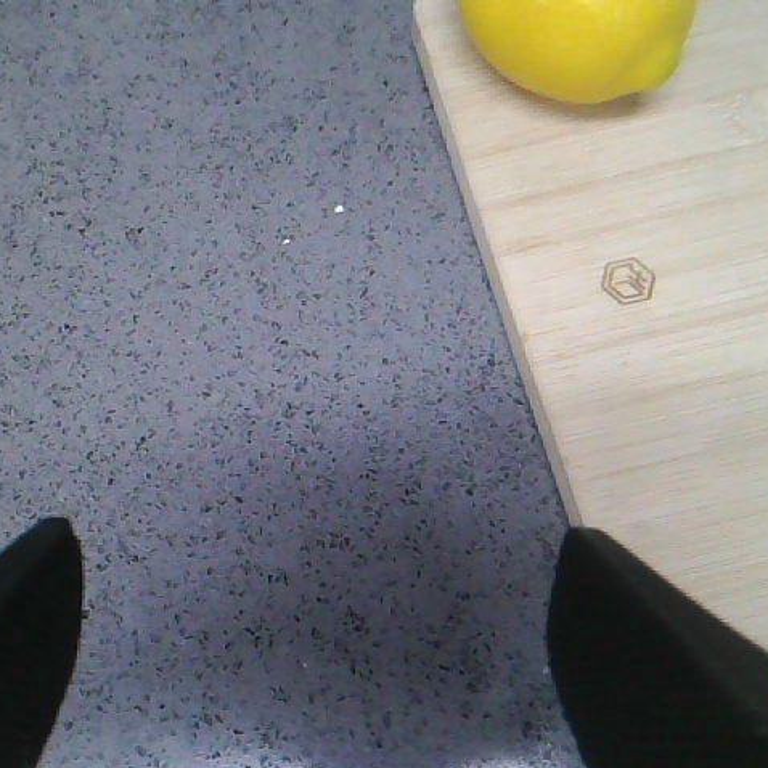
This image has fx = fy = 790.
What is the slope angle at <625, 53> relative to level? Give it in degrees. around 68°
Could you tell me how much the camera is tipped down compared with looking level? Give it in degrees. around 72°
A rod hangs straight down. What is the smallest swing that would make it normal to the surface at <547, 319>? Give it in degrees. around 1°
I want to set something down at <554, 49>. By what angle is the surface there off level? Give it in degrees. around 72°
